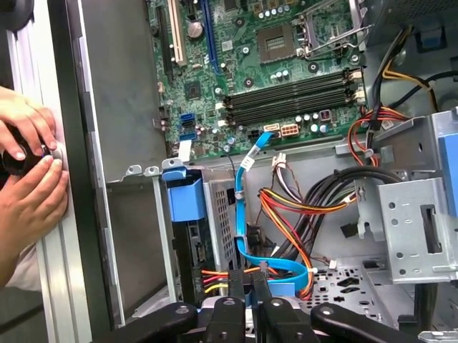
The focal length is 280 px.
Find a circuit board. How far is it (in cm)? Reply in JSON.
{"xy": [256, 56], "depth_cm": 33.7}
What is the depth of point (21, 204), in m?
0.406
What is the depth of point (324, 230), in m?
0.335
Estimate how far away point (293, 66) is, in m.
0.326
